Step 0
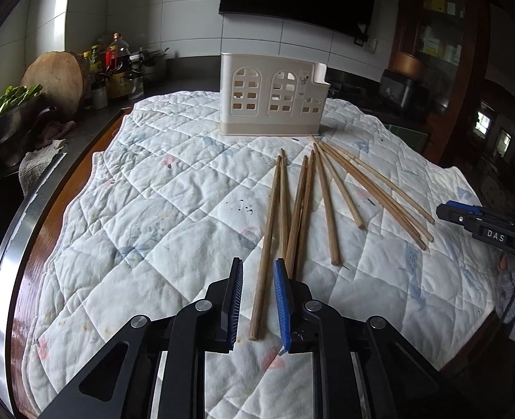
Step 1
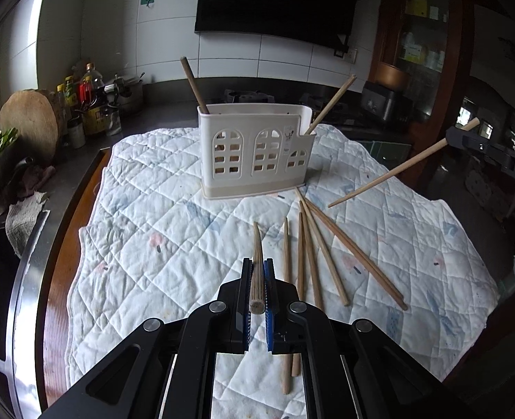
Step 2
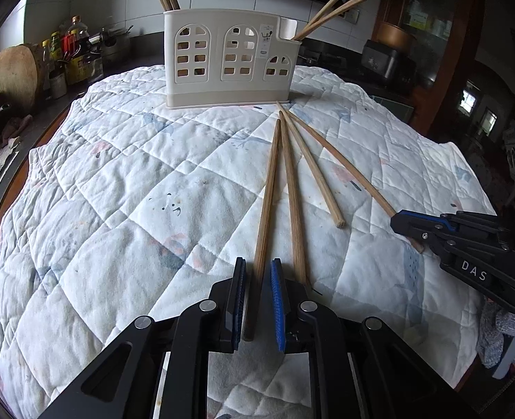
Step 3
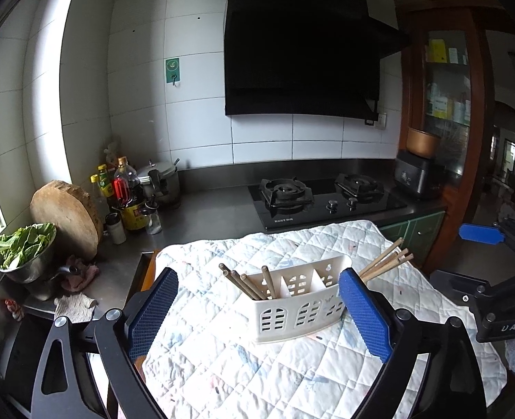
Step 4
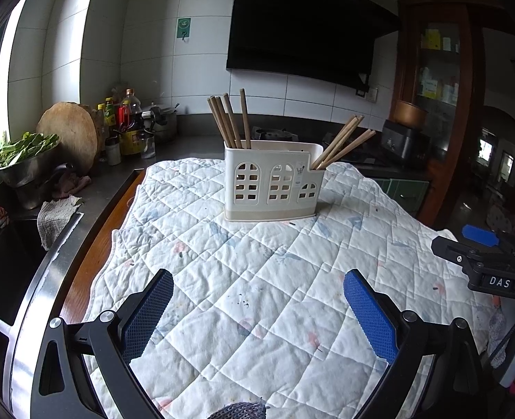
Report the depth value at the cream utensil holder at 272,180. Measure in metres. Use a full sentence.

From the viewpoint of this photo, the cream utensil holder at 272,180 is 0.38 meters away.

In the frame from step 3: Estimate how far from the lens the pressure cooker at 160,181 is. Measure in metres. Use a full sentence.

The distance between the lens and the pressure cooker at 160,181 is 0.81 meters.

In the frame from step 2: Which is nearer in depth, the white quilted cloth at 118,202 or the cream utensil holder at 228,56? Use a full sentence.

Of the white quilted cloth at 118,202 and the cream utensil holder at 228,56, the camera is closer to the white quilted cloth.

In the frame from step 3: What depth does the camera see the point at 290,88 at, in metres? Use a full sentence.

The camera is separated from the point at 290,88 by 0.91 meters.

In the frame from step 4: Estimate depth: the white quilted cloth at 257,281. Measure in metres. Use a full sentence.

The white quilted cloth at 257,281 sits 0.29 meters from the camera.

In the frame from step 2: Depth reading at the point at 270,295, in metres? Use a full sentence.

The distance from the camera to the point at 270,295 is 0.12 meters.

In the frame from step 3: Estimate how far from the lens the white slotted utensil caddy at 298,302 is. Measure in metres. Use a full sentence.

The white slotted utensil caddy at 298,302 sits 0.30 meters from the camera.

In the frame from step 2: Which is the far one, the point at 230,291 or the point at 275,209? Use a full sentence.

Of the point at 230,291 and the point at 275,209, the more distant from the viewpoint is the point at 275,209.

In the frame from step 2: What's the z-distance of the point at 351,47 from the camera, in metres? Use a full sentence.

The distance from the camera to the point at 351,47 comes out to 1.01 meters.

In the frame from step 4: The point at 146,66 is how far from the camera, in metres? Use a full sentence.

The point at 146,66 sits 0.87 meters from the camera.

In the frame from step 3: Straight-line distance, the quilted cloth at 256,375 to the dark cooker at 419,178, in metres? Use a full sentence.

Going straight from the quilted cloth at 256,375 to the dark cooker at 419,178 covers 1.16 meters.

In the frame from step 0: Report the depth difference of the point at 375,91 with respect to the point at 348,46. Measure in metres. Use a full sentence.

Measured from the camera, the point at 375,91 sits behind the point at 348,46 by 0.23 meters.

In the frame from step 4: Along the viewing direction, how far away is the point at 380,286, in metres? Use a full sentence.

Measured from the camera, the point at 380,286 is 0.29 meters away.

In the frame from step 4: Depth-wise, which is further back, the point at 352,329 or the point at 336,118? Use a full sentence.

Of the point at 352,329 and the point at 336,118, the one with the larger depth is the point at 336,118.

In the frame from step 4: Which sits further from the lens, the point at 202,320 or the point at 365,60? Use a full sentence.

Depth comparison of the point at 365,60 and the point at 202,320: the farther is the point at 365,60.

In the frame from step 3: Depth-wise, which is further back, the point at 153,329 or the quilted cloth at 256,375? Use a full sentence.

Out of the point at 153,329 and the quilted cloth at 256,375, the one further from the camera is the quilted cloth at 256,375.

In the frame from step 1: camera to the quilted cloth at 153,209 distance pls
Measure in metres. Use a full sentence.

The distance between the lens and the quilted cloth at 153,209 is 0.32 meters.

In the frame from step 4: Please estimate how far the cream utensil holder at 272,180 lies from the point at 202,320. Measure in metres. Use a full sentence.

The point at 202,320 lies at a distance from the cream utensil holder at 272,180 of about 0.26 meters.

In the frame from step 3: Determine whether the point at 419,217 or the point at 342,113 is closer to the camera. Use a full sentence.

In the depth comparison of the point at 419,217 and the point at 342,113, the closer one is the point at 419,217.

